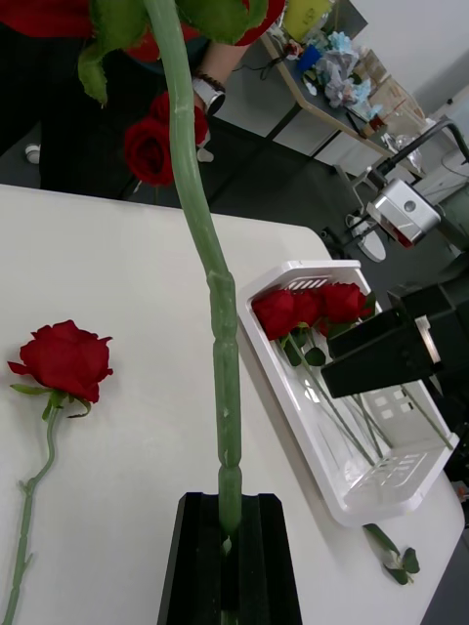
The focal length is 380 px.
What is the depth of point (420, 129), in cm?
254.3
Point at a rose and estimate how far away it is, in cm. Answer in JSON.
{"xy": [276, 313], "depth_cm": 57.2}
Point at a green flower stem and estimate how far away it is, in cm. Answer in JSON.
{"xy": [21, 562], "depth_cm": 30.0}
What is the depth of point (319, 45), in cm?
190.5
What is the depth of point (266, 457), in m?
0.522
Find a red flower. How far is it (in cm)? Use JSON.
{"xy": [65, 356], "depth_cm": 34.7}
